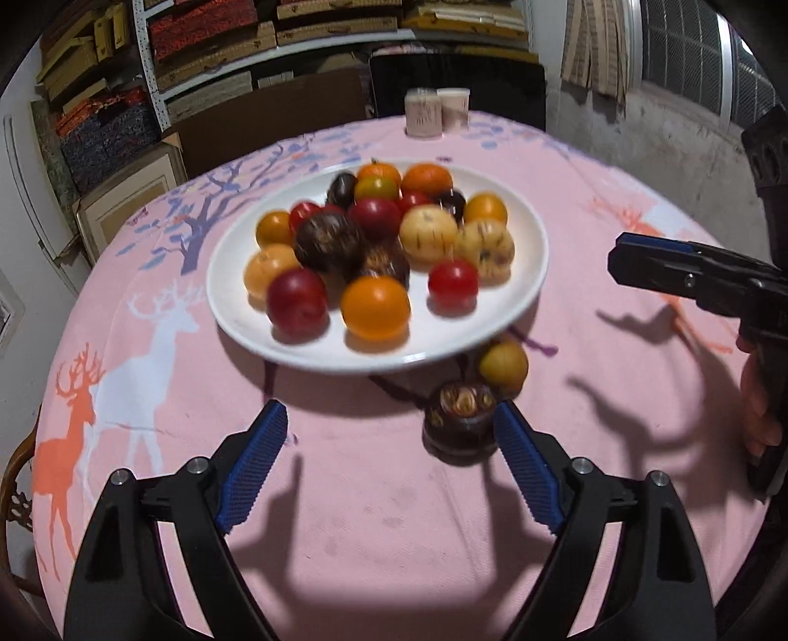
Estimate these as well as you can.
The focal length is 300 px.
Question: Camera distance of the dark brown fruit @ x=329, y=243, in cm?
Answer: about 17.0 cm

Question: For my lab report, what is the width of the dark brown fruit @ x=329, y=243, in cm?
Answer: about 4.3 cm

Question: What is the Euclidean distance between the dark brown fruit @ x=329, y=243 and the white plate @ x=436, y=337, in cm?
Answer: about 8.2 cm

